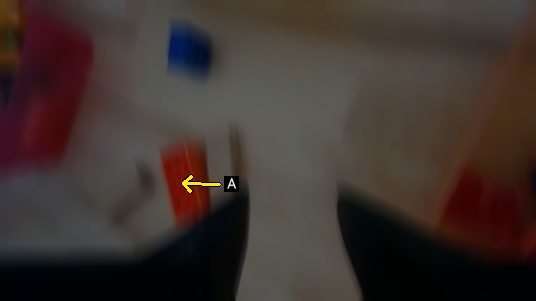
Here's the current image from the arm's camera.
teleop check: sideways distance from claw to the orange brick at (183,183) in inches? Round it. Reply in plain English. The left/right gap between the gripper fingers and the orange brick at (183,183) measures 3 inches left.
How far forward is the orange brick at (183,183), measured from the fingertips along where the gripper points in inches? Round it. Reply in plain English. The fingertips would draw level with the orange brick at (183,183) after a forward move of 5 inches.
